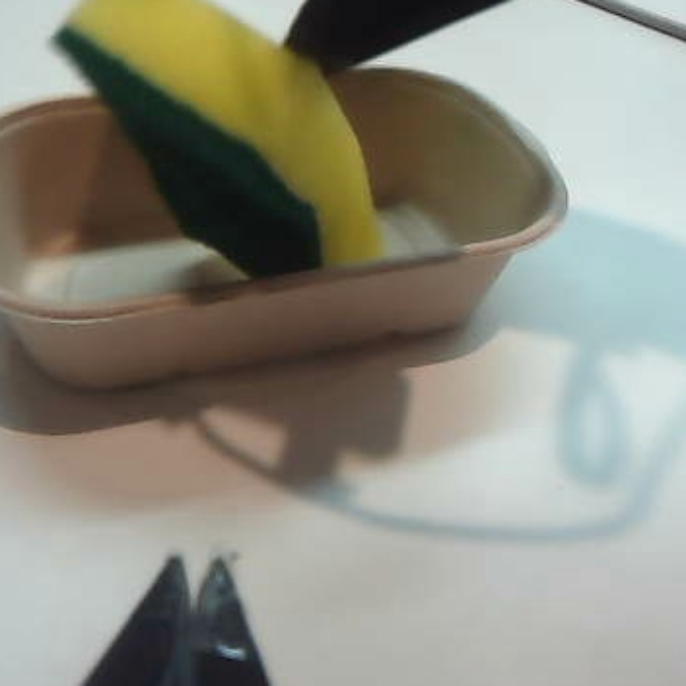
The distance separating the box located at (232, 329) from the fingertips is 0.151 m.
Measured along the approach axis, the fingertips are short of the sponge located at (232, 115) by 0.129 m.
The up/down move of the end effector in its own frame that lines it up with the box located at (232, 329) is 0.061 m down.
